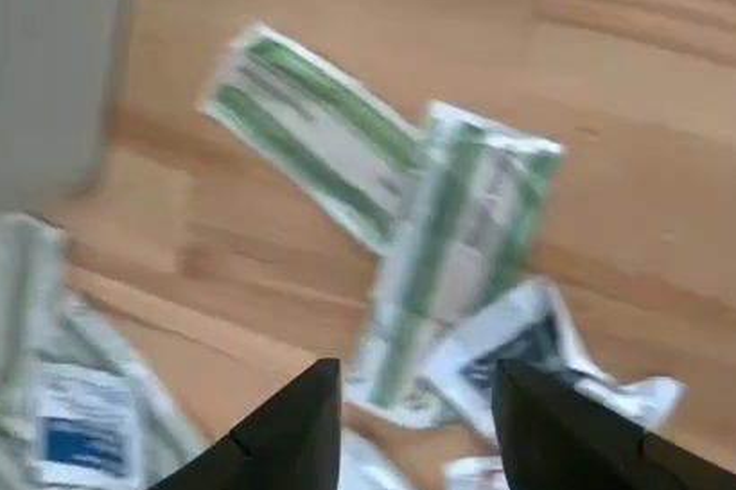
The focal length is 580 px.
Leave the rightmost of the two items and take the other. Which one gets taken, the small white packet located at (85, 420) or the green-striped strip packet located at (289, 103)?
the small white packet
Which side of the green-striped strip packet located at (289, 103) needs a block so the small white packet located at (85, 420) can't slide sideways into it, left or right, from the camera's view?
left
